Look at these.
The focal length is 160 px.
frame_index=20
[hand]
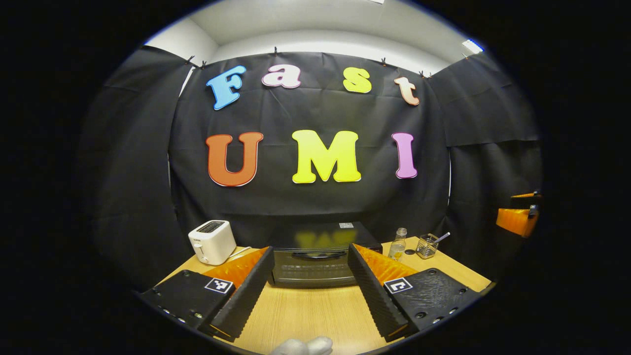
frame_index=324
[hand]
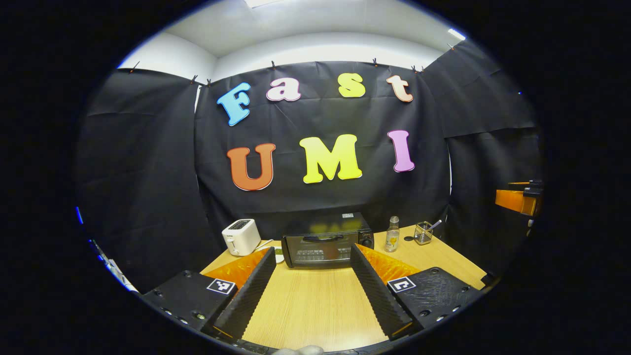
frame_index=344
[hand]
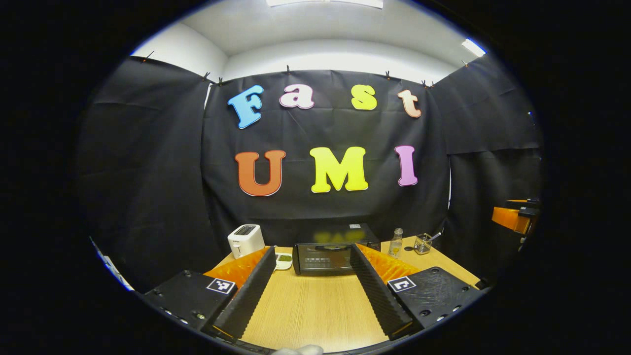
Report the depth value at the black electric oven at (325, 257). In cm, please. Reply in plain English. From where the picture was taken, the black electric oven at (325, 257) is about 52.1 cm away.
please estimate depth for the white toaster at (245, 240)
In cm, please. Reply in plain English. From the lens, the white toaster at (245, 240) is about 60.4 cm away.
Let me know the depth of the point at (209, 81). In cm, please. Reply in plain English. The camera is separated from the point at (209, 81) by 71.6 cm.
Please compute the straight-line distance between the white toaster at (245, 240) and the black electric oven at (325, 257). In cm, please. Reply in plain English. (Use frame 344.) The direct distance between the white toaster at (245, 240) and the black electric oven at (325, 257) works out to 35.5 cm.
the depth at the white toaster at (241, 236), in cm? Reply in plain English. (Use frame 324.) Seen from the camera, the white toaster at (241, 236) lies at a depth of 62.1 cm.
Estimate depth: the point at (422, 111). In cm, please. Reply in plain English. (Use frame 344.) The depth of the point at (422, 111) is 88.2 cm.
